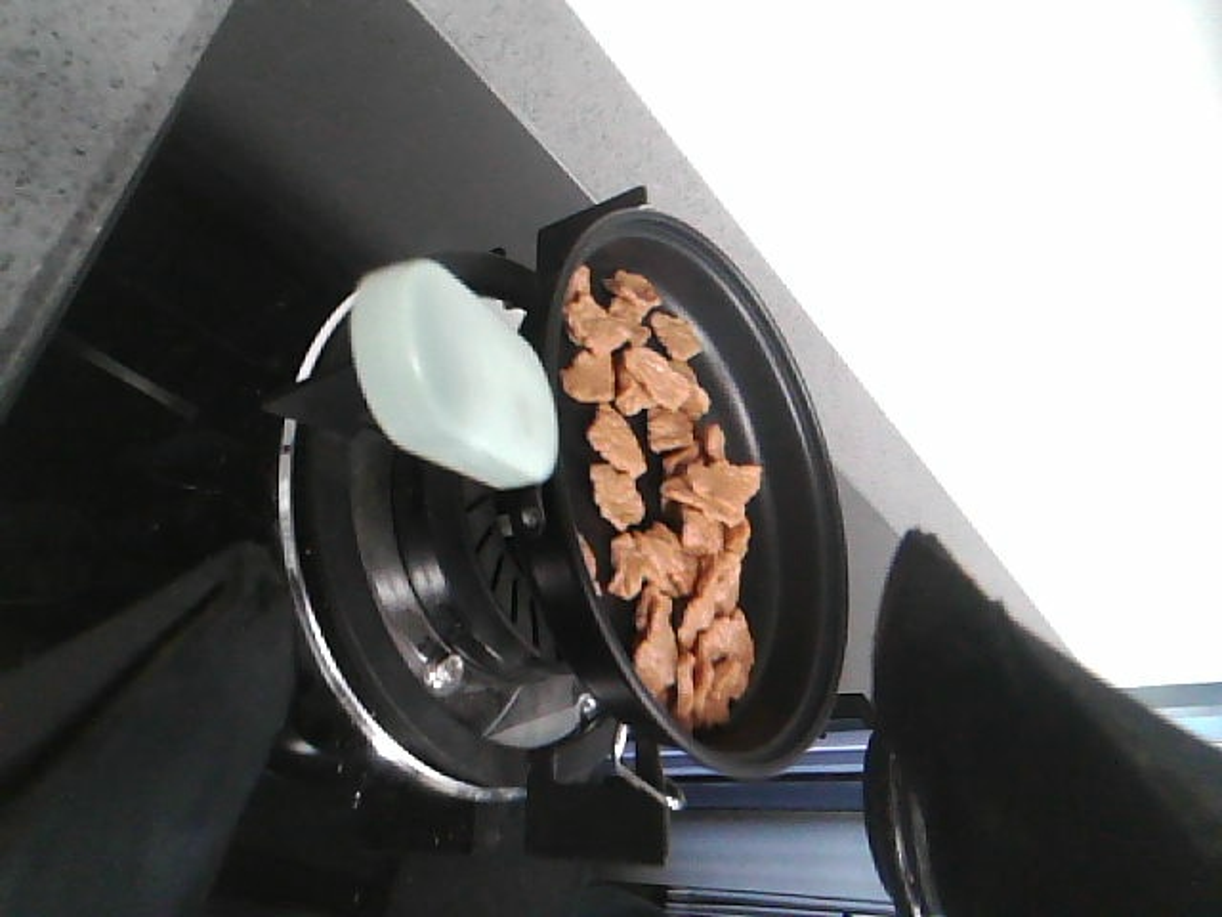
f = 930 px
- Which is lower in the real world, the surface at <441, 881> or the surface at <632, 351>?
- The surface at <441, 881>.
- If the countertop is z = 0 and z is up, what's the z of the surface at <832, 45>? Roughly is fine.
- Approx. 0.10 m.
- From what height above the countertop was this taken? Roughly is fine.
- Approx. 0.21 m.
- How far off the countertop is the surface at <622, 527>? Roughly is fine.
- Approx. 0.07 m.
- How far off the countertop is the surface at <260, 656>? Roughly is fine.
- Approx. 0.13 m.
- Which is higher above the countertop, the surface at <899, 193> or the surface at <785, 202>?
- The surface at <899, 193>.
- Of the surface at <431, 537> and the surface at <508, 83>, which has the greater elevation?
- The surface at <431, 537>.
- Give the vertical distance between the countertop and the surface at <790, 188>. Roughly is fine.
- Approx. 0.04 m.
